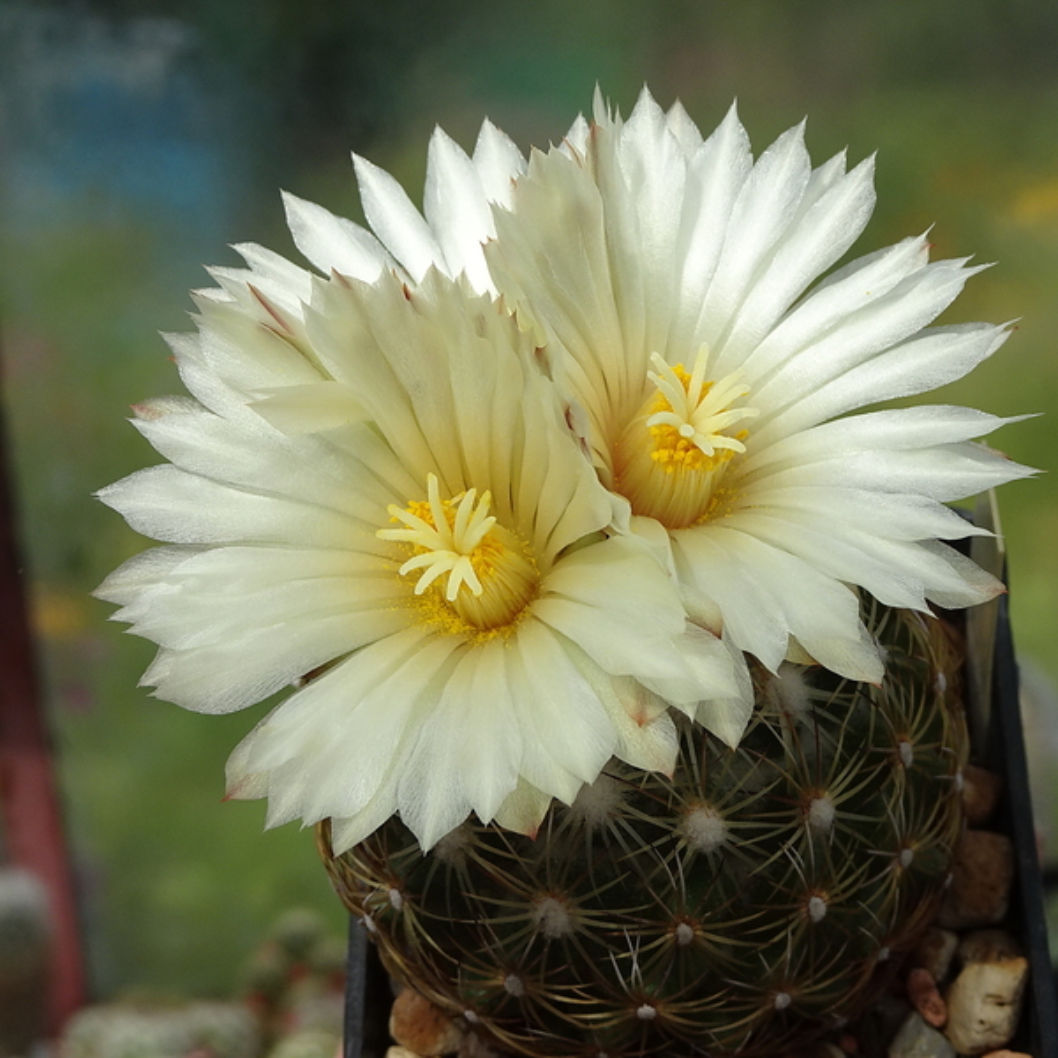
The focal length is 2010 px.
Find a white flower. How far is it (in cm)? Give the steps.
Position in the image: (401, 568)
Edges: (178, 351), (665, 769)
Apparent span = √((665 − 178)² + (769 − 351)²) = 642 px
Real span ≈ 4.4 cm
Depth = focal length × real span ÷ apparent span = 2010 × 4.4 ÷ 642 = 13.8 cm
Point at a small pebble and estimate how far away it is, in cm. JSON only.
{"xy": [986, 1005], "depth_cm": 17.0}
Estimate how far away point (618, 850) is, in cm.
14.5
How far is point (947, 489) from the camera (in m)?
0.141
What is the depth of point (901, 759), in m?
0.152
